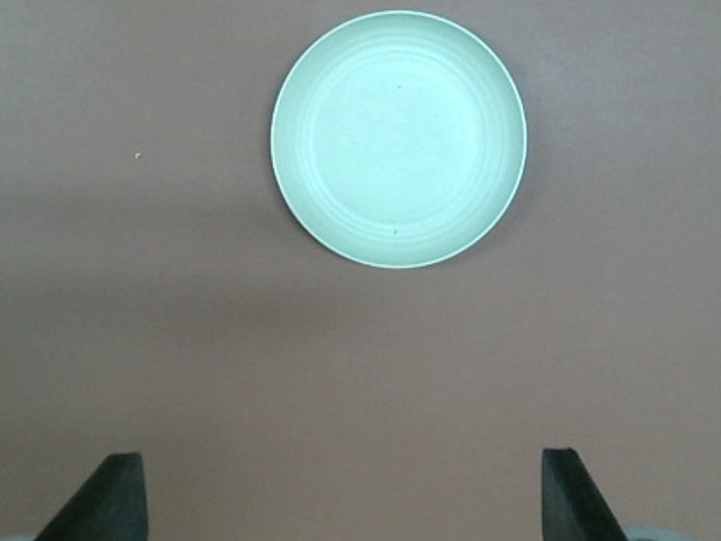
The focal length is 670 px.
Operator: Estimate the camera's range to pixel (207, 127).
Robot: ~61.0 centimeters
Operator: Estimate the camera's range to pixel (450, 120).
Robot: ~59.8 centimeters
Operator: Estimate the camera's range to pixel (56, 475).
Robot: ~68.9 centimeters
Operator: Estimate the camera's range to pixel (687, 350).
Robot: ~64.0 centimeters
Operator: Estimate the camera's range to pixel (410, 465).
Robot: ~67.5 centimeters
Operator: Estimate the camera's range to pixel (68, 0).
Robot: ~59.0 centimeters
